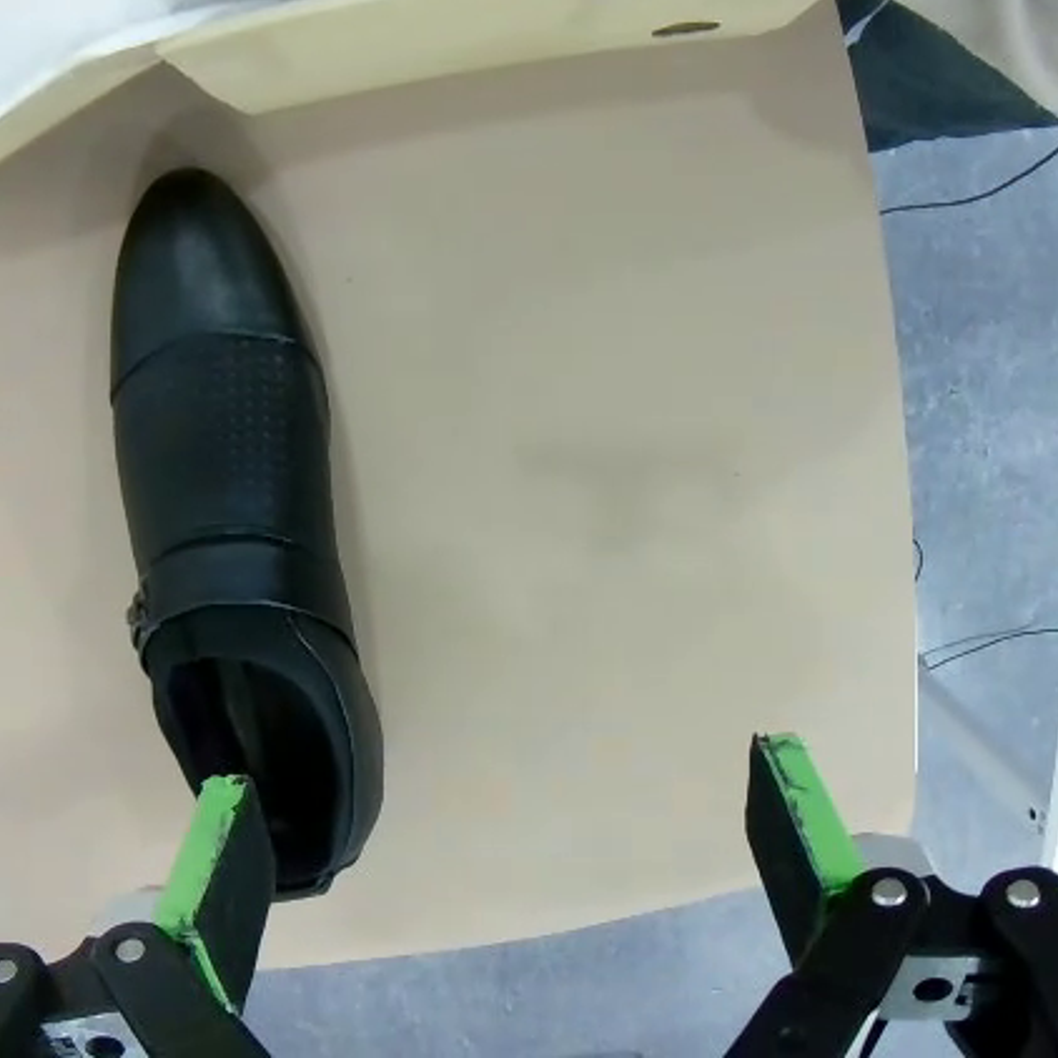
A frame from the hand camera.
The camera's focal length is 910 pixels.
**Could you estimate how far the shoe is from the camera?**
Roughly 28.9 cm.

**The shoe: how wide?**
Just about 7.3 cm.

